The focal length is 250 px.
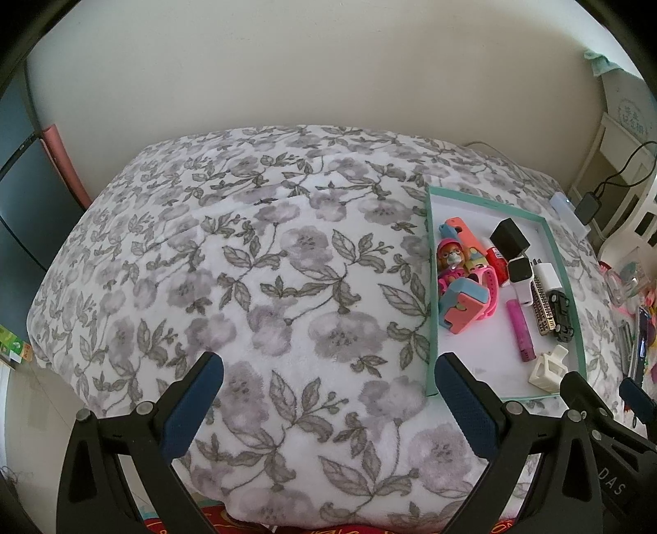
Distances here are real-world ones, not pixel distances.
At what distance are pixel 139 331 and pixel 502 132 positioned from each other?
0.829 metres

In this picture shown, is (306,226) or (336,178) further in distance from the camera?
(336,178)

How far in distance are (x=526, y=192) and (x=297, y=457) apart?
607mm

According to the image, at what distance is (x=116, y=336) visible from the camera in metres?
0.259

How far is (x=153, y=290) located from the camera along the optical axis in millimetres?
297

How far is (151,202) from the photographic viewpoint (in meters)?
0.415

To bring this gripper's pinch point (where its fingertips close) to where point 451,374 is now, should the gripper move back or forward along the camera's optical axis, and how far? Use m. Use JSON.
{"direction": "back", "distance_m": 0.044}

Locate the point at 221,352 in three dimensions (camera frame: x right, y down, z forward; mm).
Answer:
(-115, 77, 251)

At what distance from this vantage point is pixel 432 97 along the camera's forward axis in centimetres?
42.6

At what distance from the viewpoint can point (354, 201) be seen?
0.368 meters

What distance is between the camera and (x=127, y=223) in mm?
389

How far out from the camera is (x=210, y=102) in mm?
520

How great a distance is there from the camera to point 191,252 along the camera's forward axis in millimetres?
330

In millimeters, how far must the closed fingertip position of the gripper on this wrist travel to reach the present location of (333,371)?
121

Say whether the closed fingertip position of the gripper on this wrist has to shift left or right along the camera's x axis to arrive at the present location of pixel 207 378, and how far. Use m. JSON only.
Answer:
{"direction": "left", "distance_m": 0.047}

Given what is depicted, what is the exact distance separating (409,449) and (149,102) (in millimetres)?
1033

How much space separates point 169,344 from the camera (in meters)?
0.255

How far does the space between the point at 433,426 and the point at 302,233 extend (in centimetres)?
28.2

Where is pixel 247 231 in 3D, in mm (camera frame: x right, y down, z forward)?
(-115, -73, 345)

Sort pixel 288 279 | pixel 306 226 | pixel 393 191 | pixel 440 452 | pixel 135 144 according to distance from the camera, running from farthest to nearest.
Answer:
pixel 135 144 → pixel 393 191 → pixel 306 226 → pixel 288 279 → pixel 440 452

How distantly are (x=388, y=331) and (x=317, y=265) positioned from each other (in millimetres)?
117

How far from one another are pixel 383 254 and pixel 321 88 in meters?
0.459

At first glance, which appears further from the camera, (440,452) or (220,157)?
(220,157)

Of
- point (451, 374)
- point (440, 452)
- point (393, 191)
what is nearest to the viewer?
point (451, 374)

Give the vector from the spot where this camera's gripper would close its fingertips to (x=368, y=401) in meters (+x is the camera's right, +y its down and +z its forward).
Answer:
(0.039, 0.080, 0.090)

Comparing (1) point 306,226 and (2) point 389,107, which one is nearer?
(1) point 306,226

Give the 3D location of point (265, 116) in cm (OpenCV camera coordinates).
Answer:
(-16.4, -43.7, 54.9)
